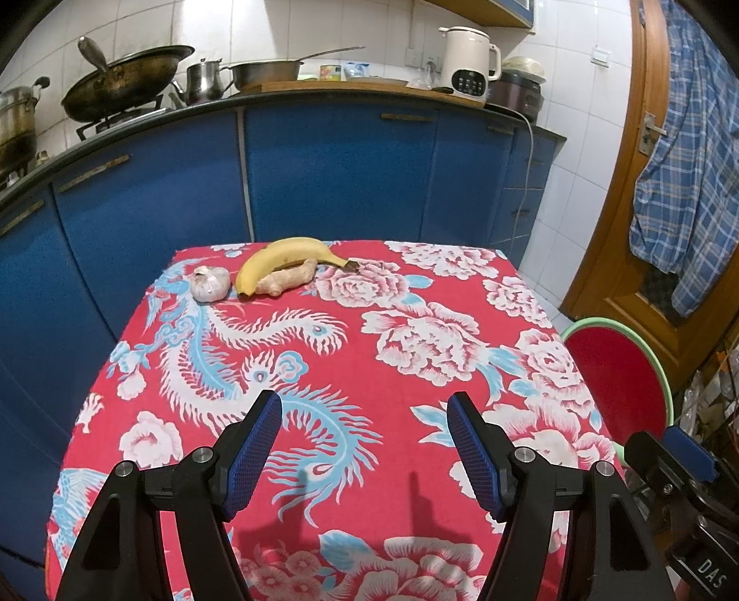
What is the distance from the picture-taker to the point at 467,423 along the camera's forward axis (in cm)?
9.2

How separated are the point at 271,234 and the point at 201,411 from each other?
449 millimetres

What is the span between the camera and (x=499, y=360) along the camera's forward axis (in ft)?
0.95

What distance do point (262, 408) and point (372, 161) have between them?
0.64 meters

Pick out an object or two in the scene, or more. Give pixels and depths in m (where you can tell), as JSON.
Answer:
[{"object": "red flowered tablecloth", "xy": [374, 374], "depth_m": 0.269}, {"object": "garlic bulb", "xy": [210, 284], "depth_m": 0.318}, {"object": "ginger root", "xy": [288, 278], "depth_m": 0.353}, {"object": "wok", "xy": [121, 84]}, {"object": "white kettle", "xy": [469, 63]}]

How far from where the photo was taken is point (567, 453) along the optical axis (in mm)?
200

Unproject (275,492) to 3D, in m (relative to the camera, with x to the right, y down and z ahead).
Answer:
(-0.069, 0.139, 0.174)

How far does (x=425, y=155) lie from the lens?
686 millimetres

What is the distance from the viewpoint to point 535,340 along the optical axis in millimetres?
314

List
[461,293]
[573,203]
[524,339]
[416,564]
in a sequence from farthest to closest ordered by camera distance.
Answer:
1. [573,203]
2. [461,293]
3. [524,339]
4. [416,564]

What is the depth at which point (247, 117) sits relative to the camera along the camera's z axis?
1.387 feet

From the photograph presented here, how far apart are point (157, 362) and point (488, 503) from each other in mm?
326

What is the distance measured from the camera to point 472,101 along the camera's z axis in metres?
0.62

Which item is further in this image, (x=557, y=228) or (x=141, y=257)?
(x=557, y=228)

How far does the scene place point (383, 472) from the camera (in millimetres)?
194

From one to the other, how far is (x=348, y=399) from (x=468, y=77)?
0.99 metres

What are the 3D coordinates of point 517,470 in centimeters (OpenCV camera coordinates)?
(4.2, 4.7, 6.6)
